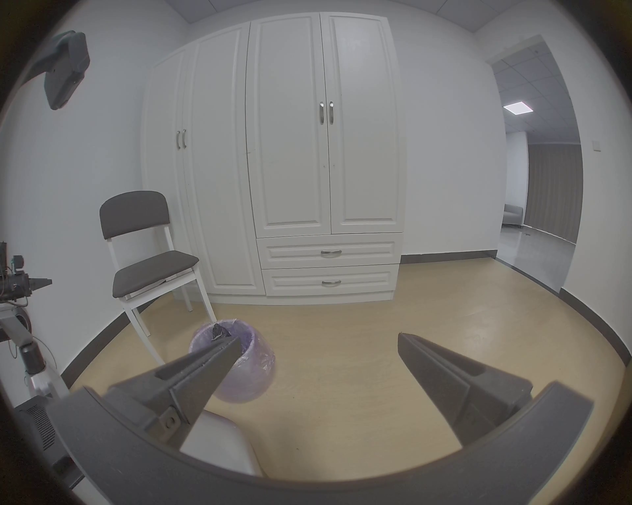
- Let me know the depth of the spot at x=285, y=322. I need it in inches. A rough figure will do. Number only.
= 35
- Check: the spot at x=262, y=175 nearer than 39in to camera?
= yep
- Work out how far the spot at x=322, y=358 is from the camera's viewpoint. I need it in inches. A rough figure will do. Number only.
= 26
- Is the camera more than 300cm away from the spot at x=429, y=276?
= nope
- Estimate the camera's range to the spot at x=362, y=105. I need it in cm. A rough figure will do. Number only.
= 65
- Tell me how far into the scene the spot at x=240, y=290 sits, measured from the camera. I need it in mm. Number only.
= 1008
